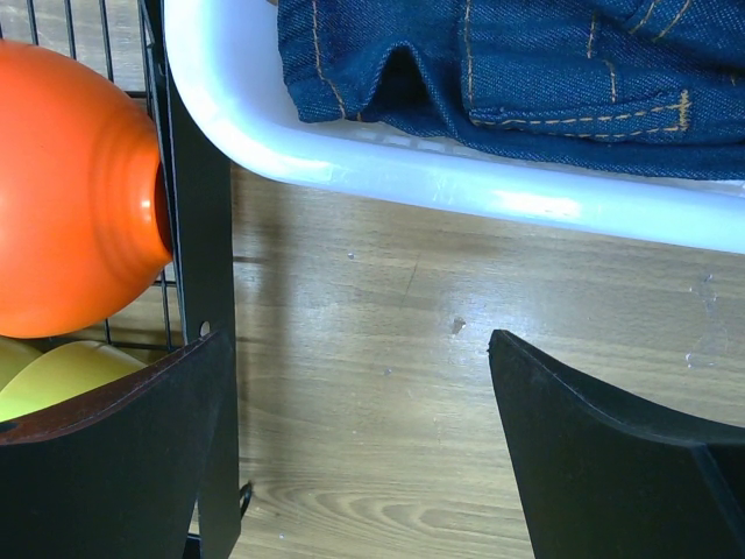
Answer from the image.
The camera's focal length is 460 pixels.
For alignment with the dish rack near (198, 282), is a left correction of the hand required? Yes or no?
yes

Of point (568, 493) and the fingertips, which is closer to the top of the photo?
the fingertips

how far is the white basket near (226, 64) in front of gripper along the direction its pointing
approx. 4.5 cm

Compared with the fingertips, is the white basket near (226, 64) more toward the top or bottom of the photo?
top

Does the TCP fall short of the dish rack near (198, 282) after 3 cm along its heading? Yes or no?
yes

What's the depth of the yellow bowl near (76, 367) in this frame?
approx. 20.1 cm

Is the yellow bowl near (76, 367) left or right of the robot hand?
left

